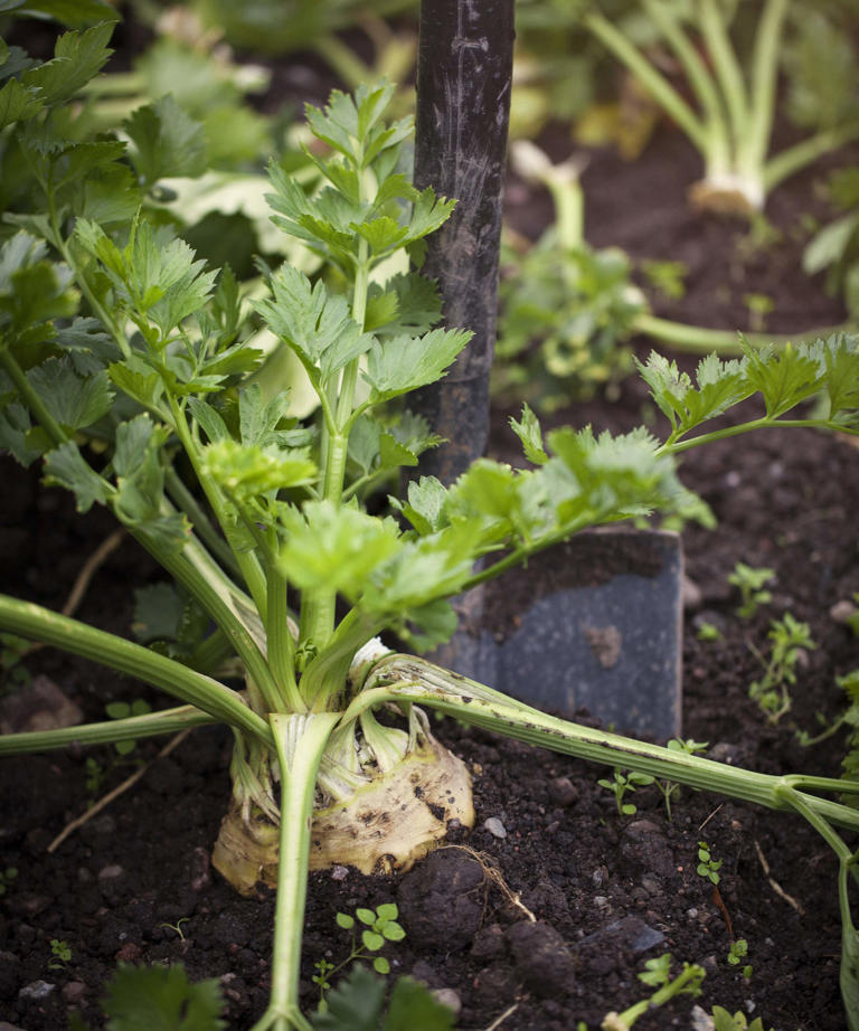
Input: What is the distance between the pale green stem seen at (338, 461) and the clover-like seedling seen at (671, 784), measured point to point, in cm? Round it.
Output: It comes to 23 centimeters.
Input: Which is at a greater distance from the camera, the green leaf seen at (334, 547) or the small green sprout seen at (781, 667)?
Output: Farther: the small green sprout
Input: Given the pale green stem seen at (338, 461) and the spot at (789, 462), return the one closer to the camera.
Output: It's the pale green stem seen at (338, 461).
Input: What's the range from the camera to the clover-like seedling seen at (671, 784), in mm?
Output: It's roughly 717 millimeters from the lens.
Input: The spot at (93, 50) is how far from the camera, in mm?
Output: I'd estimate 644 millimeters.
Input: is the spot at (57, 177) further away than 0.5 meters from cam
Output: Yes.
